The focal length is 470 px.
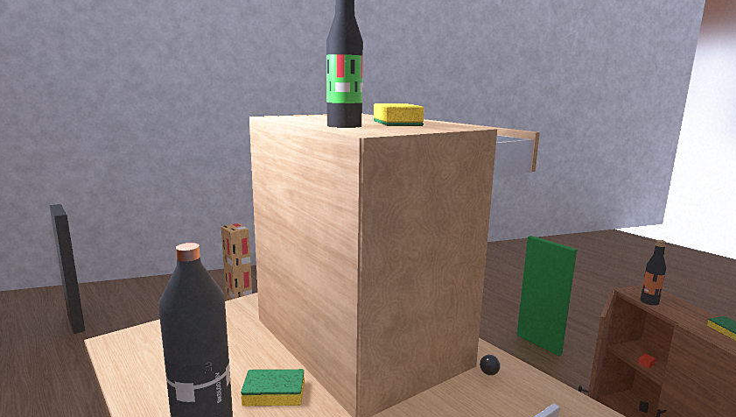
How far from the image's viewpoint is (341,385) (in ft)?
2.582

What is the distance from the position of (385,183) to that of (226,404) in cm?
40.1

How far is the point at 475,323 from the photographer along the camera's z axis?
88.3cm

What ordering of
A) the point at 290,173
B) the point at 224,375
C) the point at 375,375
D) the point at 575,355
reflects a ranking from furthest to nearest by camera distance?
the point at 575,355 → the point at 290,173 → the point at 375,375 → the point at 224,375

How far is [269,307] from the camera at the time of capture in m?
1.010

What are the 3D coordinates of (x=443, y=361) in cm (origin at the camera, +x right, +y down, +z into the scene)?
(13.7, 27.7, 85.2)

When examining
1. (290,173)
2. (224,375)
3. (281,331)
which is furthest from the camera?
(281,331)

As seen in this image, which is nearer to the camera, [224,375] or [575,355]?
[224,375]

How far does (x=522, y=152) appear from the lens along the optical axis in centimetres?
87.9

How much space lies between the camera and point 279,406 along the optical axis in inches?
31.29

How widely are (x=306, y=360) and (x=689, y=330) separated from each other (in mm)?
1298

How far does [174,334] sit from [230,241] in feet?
6.292

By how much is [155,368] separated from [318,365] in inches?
12.47

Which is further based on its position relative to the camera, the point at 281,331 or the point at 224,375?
the point at 281,331

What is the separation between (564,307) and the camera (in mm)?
2544

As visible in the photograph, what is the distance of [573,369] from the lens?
250.8 cm

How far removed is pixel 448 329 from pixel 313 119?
0.475 meters

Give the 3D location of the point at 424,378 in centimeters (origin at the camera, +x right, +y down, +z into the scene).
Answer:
(9.9, 30.0, 83.1)

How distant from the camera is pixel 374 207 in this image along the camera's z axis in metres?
0.679

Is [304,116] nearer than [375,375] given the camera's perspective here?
No

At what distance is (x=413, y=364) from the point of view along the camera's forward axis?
80.7 centimetres

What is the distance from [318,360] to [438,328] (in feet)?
0.734

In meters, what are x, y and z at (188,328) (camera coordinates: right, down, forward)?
(-0.240, 0.161, 0.627)
